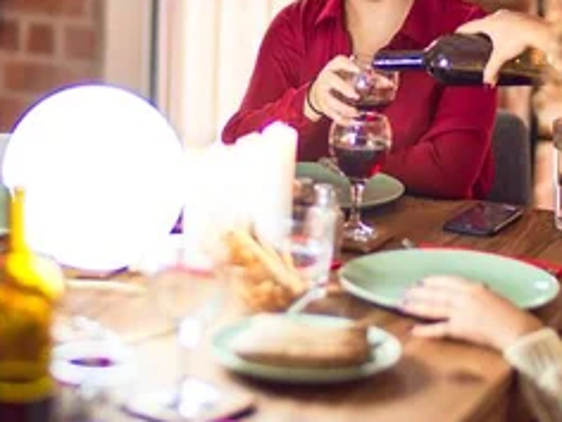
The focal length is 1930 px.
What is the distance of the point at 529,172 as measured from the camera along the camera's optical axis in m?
3.25

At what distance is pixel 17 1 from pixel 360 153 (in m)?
1.95

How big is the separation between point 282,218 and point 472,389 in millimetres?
376

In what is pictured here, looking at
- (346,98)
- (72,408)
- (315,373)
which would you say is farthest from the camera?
(346,98)

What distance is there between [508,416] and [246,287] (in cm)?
34

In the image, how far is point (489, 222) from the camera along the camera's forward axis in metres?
2.71

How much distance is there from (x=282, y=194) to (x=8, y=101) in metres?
2.13

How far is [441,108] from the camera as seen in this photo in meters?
3.07

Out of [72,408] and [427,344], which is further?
[427,344]

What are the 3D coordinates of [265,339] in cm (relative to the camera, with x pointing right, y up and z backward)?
(-2, -13, -202)

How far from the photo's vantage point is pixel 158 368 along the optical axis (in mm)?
2029

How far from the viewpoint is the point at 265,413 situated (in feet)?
6.27

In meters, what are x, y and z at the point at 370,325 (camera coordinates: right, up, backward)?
(0.10, -0.13, -2.21)

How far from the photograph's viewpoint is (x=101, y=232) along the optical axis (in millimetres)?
2334

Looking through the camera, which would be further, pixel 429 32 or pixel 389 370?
pixel 429 32

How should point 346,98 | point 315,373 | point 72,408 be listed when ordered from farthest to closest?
1. point 346,98
2. point 315,373
3. point 72,408

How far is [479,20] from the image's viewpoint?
9.33 ft

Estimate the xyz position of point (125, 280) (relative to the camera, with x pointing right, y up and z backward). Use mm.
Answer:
(-190, -84, -2350)

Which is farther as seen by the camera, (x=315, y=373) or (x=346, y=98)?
(x=346, y=98)

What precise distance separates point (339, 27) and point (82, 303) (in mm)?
1061

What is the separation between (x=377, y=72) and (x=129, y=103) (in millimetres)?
443

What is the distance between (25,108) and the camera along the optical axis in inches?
172

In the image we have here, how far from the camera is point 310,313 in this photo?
7.43 feet
